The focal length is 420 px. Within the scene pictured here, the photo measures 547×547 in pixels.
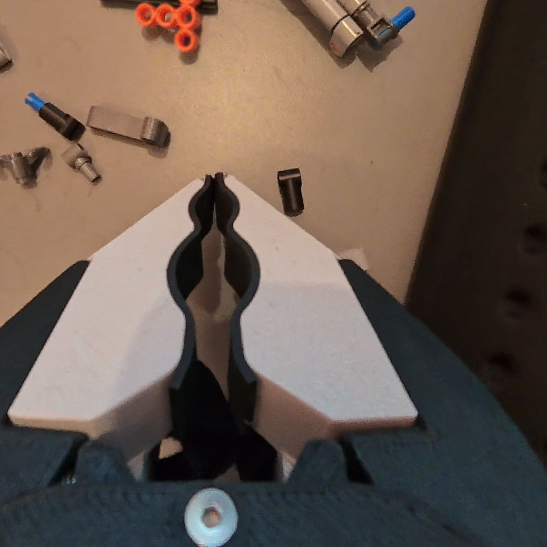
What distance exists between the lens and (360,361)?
3.04 inches

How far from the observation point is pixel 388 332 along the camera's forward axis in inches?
3.27

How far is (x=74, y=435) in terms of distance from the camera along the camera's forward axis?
62 mm

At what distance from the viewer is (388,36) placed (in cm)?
14.6

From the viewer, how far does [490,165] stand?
152mm

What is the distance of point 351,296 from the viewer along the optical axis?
0.090 meters

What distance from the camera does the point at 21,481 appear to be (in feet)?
0.183

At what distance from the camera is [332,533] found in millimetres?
53

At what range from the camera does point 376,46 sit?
5.79 inches
